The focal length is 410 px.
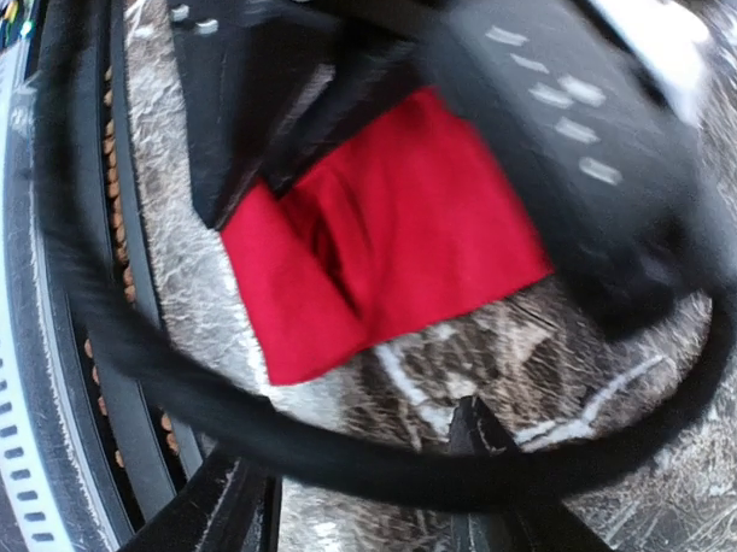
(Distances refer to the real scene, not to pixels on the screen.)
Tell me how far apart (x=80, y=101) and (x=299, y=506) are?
0.221m

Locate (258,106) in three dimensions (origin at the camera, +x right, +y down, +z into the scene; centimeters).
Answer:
(-2.4, -3.7, 8.2)

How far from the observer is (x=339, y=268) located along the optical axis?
136mm

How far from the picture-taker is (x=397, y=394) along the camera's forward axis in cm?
13.9

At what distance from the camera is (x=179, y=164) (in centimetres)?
15.8

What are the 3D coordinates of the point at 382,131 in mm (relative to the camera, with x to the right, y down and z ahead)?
(5, -53, 147)

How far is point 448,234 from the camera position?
138 millimetres

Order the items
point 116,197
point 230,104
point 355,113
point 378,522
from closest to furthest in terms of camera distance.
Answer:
point 230,104 < point 355,113 < point 378,522 < point 116,197

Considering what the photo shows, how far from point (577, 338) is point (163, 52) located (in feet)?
0.750

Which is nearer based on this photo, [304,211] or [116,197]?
[304,211]

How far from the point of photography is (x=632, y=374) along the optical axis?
0.135 m

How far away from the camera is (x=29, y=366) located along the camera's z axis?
142mm

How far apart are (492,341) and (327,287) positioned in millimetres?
63

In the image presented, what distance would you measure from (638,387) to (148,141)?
230 millimetres

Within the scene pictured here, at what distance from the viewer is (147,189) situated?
0.515 feet

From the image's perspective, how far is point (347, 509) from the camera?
132mm

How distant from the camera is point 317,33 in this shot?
0.070 metres

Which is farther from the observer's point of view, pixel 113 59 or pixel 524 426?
pixel 113 59

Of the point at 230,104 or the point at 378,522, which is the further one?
the point at 378,522

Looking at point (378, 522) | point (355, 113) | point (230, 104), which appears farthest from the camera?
point (378, 522)

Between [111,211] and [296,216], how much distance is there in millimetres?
93

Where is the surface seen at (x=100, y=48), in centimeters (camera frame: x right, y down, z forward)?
(-15.1, -12.9, 17.5)

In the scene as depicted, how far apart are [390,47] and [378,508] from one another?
0.470 feet
